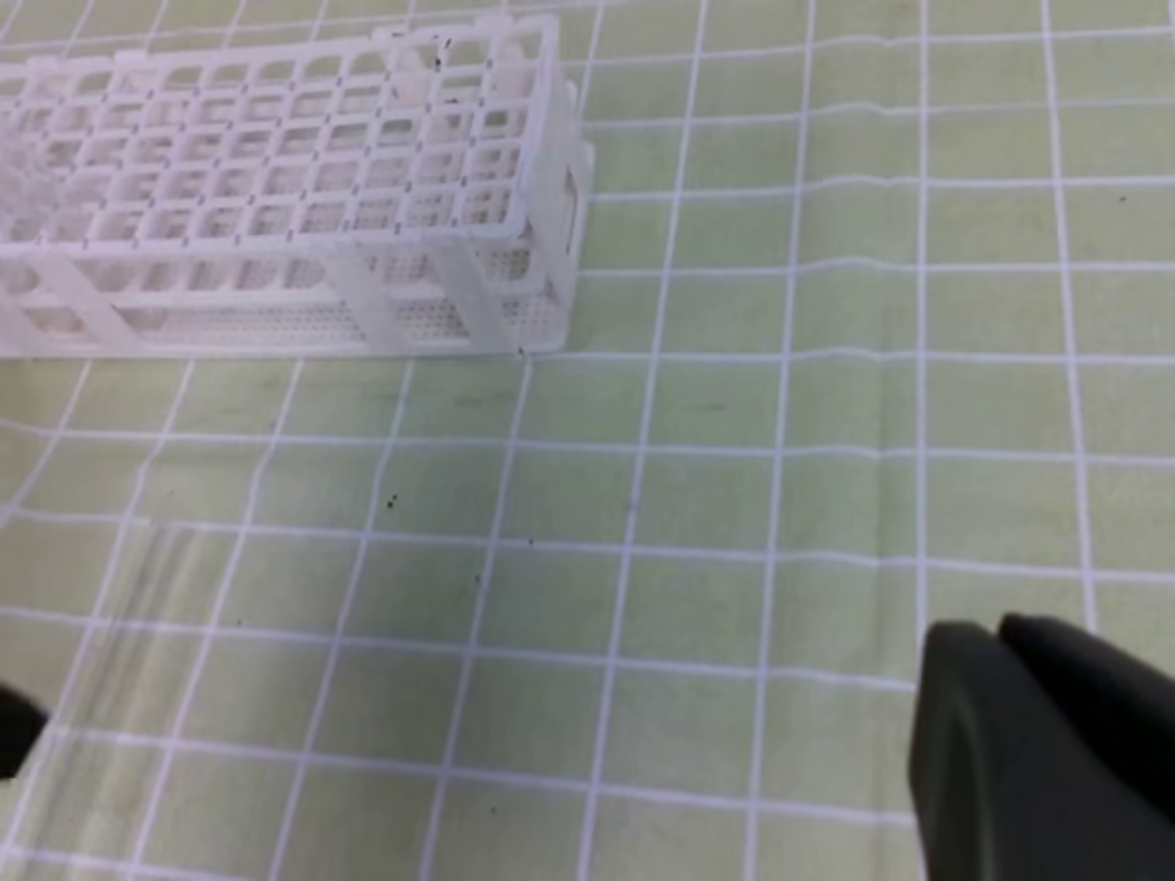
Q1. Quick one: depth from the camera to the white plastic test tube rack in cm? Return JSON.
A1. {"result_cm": 38.3}

